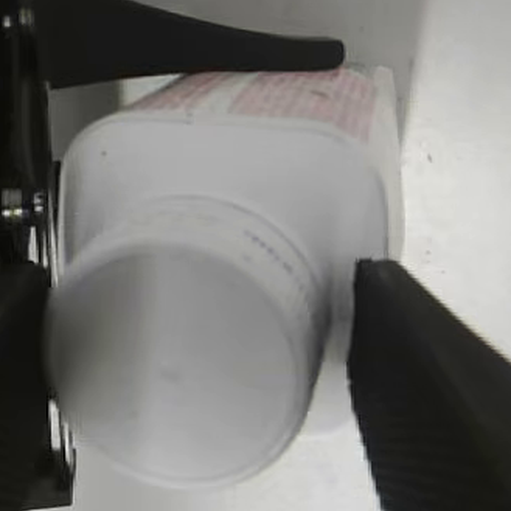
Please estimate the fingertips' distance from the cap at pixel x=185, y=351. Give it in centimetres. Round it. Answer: 3
